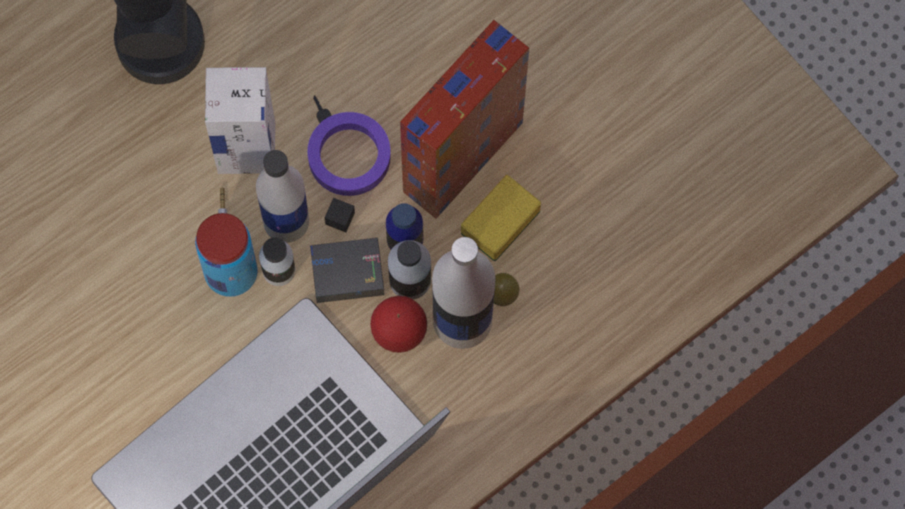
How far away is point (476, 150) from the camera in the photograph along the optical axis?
3256mm

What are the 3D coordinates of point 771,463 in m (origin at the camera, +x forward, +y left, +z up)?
(3.376, -0.418, -0.274)

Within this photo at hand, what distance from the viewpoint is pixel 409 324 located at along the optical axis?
3.222 metres

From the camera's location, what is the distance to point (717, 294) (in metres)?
3.302

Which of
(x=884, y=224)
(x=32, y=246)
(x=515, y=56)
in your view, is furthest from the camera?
(x=884, y=224)

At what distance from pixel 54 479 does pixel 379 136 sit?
23.78 inches

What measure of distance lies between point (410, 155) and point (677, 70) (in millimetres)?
430

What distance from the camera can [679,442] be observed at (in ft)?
8.775

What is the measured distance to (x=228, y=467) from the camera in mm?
3218

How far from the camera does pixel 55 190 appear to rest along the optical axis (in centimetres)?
334.0

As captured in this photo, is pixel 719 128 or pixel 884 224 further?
pixel 884 224

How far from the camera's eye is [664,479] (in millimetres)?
2758

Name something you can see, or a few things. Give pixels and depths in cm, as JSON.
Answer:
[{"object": "bottle", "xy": [463, 295], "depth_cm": 308.4}]

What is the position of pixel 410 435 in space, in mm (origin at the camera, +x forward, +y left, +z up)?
(3233, 53, -227)

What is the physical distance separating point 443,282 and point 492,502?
0.831 meters

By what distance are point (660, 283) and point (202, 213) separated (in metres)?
0.599

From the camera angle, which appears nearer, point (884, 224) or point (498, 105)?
point (498, 105)

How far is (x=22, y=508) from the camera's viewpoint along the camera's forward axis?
3.214 meters
